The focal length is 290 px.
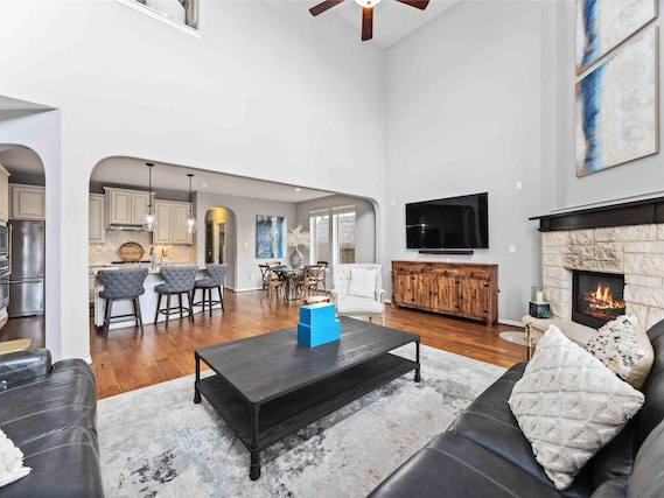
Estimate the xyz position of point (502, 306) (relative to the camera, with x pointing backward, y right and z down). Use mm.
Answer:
(-4341, 2587, 865)

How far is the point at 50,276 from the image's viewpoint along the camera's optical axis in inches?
118

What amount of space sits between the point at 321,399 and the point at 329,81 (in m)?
5.20

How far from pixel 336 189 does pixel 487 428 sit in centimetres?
454

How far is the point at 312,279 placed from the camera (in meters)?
6.74

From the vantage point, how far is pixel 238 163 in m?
4.07

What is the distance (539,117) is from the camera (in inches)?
154

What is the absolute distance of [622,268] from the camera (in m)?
2.69

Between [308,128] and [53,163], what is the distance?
3.23 meters

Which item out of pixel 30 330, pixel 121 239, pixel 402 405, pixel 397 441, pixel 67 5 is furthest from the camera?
pixel 121 239

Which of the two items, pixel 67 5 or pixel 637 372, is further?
pixel 67 5

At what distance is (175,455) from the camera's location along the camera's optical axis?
171cm

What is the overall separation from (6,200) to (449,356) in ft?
21.8

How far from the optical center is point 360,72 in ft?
19.0

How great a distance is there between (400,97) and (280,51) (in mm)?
2520

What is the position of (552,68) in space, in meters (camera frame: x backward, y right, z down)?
(-3.73, 2.90, -2.37)

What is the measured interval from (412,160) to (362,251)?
2.31 metres

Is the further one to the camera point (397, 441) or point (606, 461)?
point (397, 441)

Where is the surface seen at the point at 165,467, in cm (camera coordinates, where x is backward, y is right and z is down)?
(-162, -89, 117)

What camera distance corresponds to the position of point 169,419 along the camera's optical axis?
2063mm

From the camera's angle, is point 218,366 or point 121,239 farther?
point 121,239

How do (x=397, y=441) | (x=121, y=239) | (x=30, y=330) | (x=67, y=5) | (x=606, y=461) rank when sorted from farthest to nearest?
(x=121, y=239) > (x=30, y=330) > (x=67, y=5) > (x=397, y=441) > (x=606, y=461)

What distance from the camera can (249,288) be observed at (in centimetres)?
831
